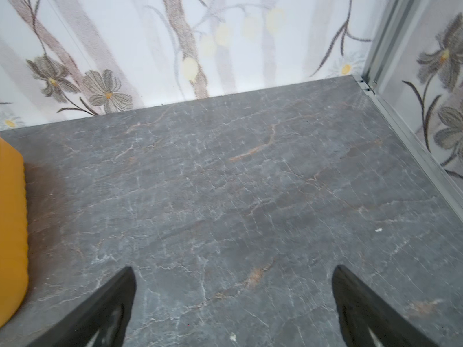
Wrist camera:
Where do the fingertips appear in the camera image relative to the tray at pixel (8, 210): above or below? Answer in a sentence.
In the camera image, the fingertips are below the tray at pixel (8, 210).
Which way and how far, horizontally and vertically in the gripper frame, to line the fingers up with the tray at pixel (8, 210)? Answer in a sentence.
Shift 30.1 cm left and 7.7 cm down.
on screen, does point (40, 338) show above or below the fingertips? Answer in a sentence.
In the photo, point (40, 338) is below the fingertips.
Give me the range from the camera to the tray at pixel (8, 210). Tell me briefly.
Maybe 26.3 cm.
